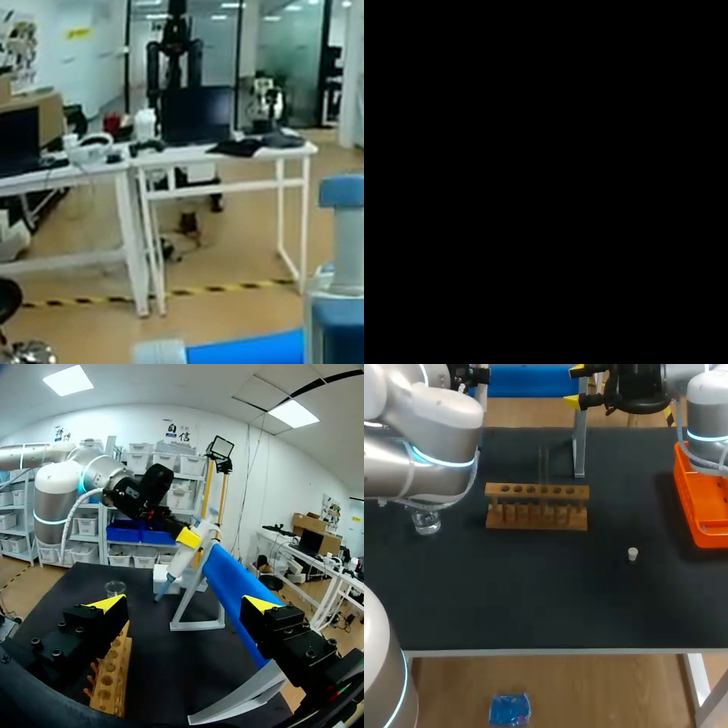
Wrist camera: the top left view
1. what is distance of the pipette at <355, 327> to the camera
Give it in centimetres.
Around 7.4 centimetres.
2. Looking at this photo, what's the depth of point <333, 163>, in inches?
Somewhere near 156.0 inches.
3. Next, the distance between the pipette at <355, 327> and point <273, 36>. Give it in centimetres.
The distance is about 593.4 centimetres.
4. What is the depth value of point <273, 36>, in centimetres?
547.2 centimetres or so.
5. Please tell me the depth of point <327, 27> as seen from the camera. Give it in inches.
210.4 inches or so.
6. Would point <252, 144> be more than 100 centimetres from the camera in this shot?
Yes
